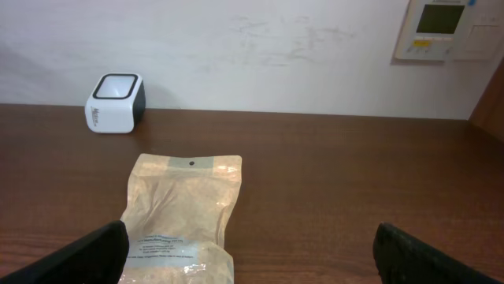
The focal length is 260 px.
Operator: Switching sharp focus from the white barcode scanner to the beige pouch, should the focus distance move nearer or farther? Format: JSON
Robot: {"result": "nearer"}
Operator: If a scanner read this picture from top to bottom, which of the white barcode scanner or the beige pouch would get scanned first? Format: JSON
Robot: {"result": "the white barcode scanner"}
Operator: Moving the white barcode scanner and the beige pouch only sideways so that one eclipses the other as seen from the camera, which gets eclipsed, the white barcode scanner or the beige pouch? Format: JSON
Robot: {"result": "the white barcode scanner"}
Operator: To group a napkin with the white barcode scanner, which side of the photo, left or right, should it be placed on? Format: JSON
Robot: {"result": "left"}
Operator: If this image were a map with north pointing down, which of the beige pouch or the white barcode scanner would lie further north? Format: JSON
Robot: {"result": "the beige pouch"}
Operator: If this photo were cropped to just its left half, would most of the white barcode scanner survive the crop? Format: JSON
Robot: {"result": "yes"}
